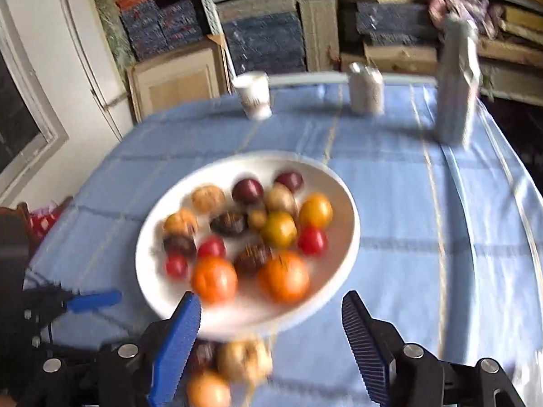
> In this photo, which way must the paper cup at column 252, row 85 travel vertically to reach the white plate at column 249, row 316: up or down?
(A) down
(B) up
(A) down
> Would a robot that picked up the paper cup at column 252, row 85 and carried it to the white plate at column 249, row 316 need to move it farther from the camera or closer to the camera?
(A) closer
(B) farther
(A) closer
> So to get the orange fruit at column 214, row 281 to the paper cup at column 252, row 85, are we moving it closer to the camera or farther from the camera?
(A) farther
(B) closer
(A) farther
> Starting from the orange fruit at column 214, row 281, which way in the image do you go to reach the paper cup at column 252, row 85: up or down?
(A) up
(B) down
(A) up
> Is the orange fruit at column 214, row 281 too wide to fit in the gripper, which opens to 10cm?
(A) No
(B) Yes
(A) No
